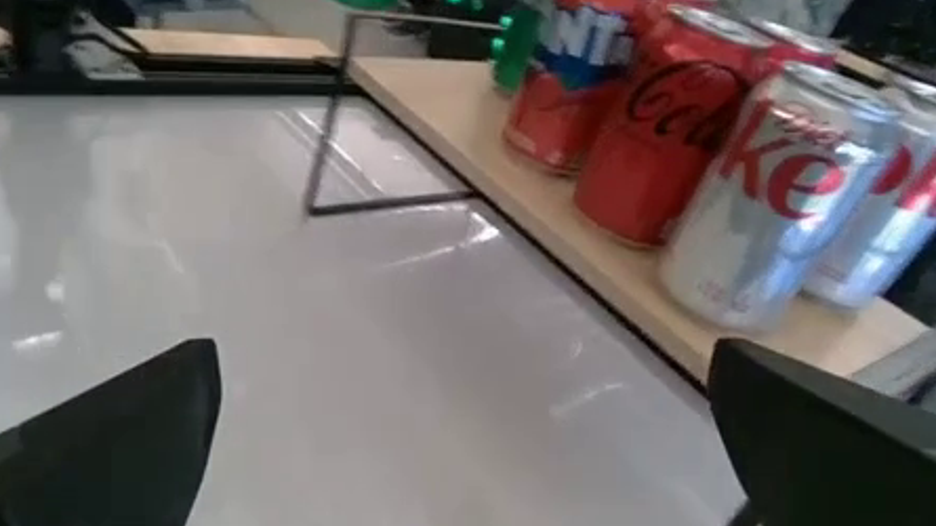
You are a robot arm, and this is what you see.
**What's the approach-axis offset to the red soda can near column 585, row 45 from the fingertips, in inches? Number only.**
12.5

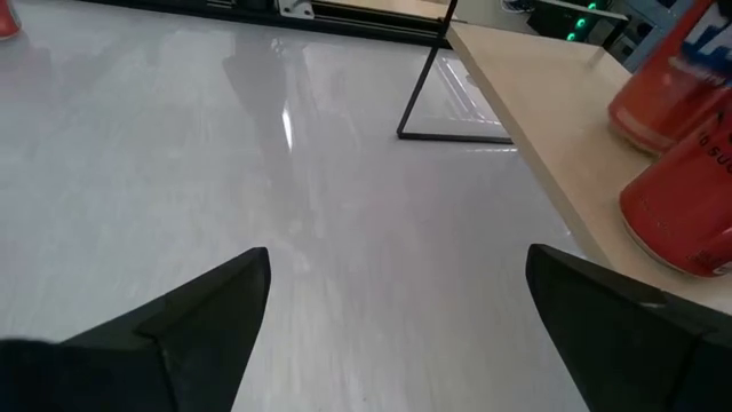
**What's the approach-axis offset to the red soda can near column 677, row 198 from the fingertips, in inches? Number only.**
3.3

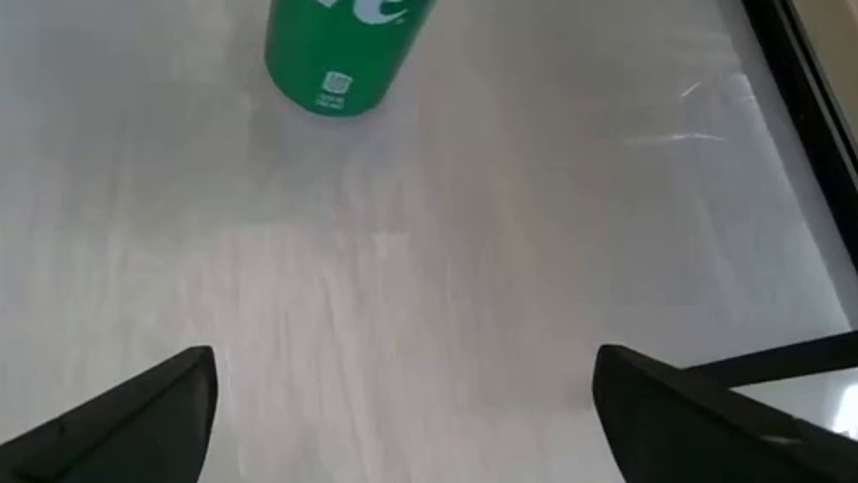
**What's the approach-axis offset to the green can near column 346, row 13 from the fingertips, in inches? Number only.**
5.5

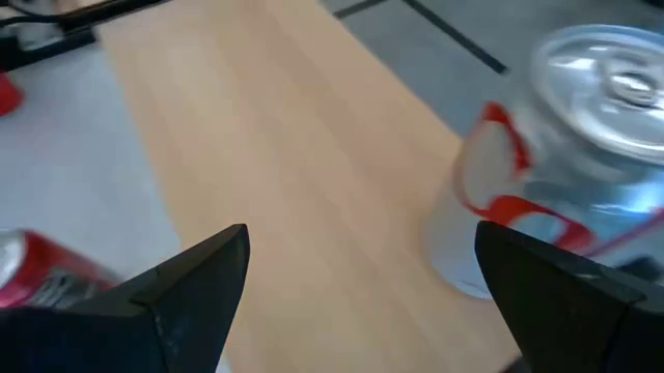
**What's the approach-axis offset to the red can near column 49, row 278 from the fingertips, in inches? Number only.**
4.1

